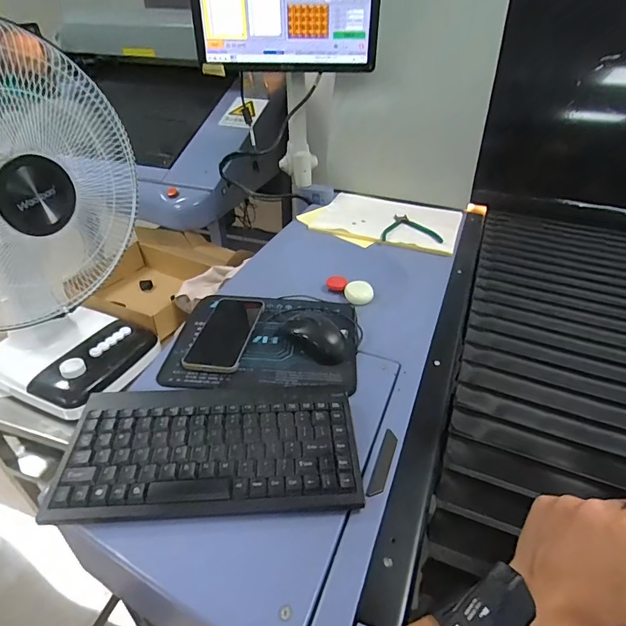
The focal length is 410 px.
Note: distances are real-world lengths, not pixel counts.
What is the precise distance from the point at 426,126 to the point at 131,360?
0.876 metres

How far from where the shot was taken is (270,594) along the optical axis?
1.101 ft

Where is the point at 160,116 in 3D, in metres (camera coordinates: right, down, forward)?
(-0.666, -0.854, 1.793)

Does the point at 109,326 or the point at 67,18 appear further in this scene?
the point at 67,18

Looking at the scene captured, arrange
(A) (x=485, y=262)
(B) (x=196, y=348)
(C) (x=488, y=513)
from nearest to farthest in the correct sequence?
(C) (x=488, y=513) < (B) (x=196, y=348) < (A) (x=485, y=262)

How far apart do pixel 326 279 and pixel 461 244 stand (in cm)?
29.1

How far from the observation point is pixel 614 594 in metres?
0.283

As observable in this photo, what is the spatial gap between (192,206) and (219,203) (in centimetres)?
10.7

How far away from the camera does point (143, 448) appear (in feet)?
1.379

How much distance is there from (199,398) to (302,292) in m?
0.348

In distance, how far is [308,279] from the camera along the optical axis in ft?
2.577

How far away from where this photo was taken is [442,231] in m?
0.887

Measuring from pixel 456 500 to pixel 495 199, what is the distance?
3.448ft

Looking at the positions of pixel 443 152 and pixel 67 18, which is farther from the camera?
pixel 67 18

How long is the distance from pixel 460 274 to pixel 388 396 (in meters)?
0.352

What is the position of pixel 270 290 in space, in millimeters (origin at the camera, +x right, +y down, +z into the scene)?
(-80, -43, 769)

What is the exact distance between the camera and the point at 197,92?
5.902 feet

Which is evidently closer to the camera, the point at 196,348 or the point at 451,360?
the point at 451,360

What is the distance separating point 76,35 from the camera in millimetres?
1803

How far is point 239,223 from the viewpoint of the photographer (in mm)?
2636

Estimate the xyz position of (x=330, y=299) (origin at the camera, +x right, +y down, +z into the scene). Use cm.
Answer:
(3.2, -2.5, 74.7)

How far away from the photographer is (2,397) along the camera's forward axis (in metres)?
0.858

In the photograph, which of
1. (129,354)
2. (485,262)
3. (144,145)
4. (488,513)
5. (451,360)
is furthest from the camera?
(144,145)
